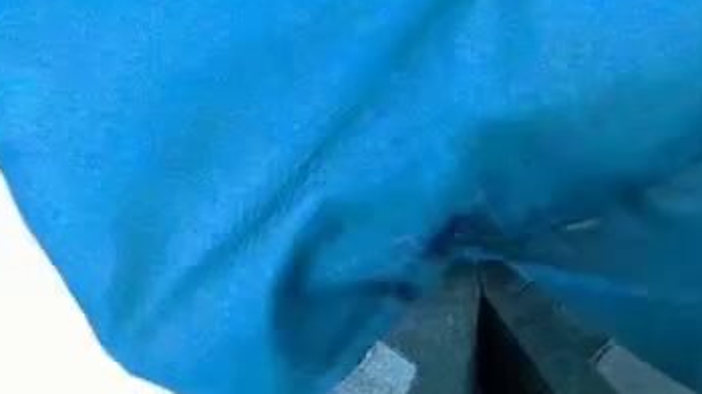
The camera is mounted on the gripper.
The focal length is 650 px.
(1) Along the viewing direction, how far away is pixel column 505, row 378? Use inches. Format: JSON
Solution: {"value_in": 3.2}
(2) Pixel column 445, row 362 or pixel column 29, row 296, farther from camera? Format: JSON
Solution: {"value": "pixel column 29, row 296"}
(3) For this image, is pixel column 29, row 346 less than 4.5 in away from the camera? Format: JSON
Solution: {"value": false}
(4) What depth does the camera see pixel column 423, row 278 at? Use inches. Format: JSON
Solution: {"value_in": 5.1}
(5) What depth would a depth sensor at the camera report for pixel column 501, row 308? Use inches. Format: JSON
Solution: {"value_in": 3.3}
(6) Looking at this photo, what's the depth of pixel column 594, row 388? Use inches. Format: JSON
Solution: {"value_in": 2.5}
